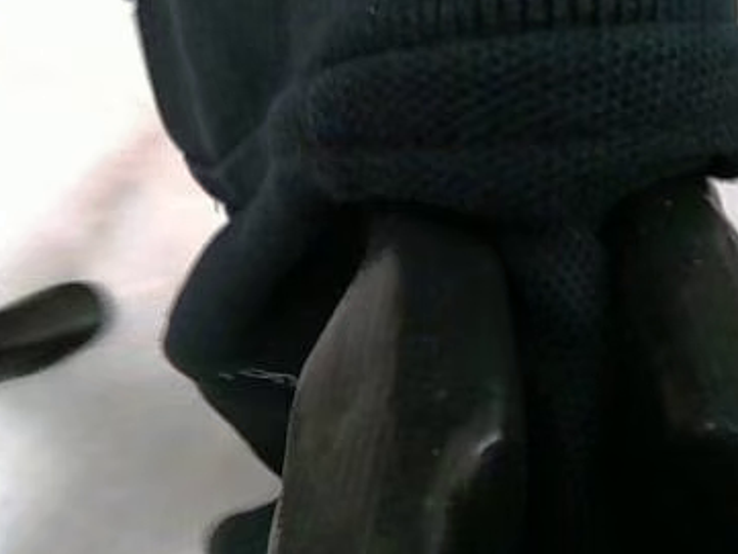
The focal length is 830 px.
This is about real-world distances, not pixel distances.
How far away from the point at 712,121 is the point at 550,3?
0.017 metres

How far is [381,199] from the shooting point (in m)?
0.073

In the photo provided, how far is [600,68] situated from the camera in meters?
0.065

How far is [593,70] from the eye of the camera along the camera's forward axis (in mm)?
65

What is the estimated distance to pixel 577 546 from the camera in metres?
0.066

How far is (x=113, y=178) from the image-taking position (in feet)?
2.646

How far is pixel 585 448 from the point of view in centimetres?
6.7

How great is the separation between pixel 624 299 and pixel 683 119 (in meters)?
0.017

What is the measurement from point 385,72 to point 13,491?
2.409 ft

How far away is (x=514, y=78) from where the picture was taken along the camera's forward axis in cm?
6.6

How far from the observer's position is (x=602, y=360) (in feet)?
0.222

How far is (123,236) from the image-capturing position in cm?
79.4

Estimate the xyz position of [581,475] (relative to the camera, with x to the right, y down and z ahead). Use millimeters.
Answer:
(17, 16, 67)

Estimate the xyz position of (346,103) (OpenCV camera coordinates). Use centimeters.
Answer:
(-0.2, -1.5, 7.2)

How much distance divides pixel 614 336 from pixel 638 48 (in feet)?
0.077

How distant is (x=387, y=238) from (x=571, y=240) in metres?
0.015

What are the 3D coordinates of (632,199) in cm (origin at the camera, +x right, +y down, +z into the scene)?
(2.3, -0.7, 6.9)
